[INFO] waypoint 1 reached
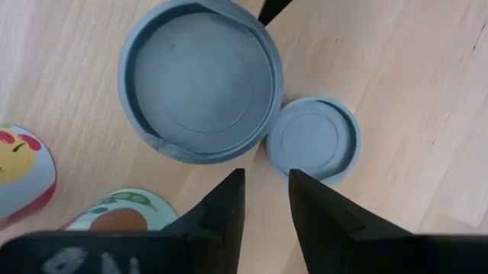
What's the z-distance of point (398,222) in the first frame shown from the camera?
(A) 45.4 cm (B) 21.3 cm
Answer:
(B) 21.3 cm
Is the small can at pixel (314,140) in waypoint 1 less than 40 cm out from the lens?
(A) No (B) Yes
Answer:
(B) Yes
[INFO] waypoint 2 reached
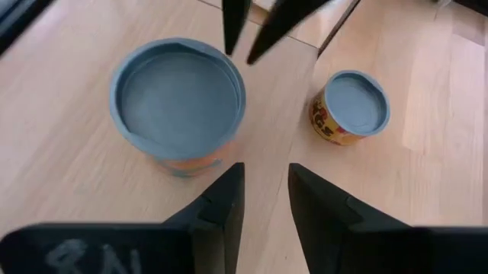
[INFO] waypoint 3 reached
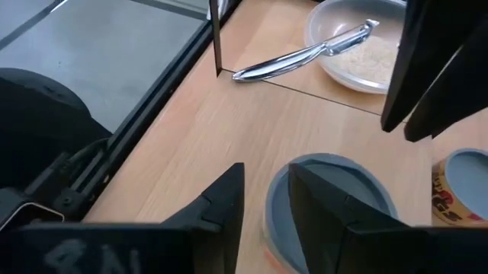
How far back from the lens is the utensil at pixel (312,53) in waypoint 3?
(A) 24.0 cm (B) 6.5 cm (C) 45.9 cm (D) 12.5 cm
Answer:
(A) 24.0 cm
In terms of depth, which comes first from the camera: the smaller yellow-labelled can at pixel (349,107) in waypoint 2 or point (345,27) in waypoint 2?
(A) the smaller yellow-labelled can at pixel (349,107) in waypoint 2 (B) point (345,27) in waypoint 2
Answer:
(A) the smaller yellow-labelled can at pixel (349,107) in waypoint 2
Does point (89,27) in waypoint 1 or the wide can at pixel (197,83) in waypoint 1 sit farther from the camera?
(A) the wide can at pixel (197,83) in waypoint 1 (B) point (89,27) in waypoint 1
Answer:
(B) point (89,27) in waypoint 1
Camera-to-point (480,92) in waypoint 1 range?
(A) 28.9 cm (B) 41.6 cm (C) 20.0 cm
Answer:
(C) 20.0 cm
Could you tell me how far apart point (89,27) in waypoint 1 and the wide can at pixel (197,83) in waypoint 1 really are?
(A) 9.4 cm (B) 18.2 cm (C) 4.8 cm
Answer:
(A) 9.4 cm
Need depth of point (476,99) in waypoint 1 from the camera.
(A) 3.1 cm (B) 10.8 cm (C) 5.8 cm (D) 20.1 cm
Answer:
(D) 20.1 cm
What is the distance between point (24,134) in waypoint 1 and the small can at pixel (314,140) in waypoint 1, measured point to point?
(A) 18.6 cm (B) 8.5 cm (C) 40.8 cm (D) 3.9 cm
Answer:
(A) 18.6 cm
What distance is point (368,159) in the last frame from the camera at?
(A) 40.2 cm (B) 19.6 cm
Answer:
(B) 19.6 cm
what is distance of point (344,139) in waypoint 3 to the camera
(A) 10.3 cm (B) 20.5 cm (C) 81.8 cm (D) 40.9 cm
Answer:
(B) 20.5 cm
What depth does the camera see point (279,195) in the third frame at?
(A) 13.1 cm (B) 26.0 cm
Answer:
(A) 13.1 cm
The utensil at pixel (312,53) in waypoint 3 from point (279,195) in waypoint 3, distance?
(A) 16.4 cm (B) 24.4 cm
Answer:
(A) 16.4 cm
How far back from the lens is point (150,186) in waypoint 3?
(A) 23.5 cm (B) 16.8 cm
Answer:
(A) 23.5 cm
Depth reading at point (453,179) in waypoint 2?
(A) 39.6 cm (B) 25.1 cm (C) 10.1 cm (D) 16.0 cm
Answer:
(B) 25.1 cm
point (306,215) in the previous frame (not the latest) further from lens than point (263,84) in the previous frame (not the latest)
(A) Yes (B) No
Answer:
(B) No
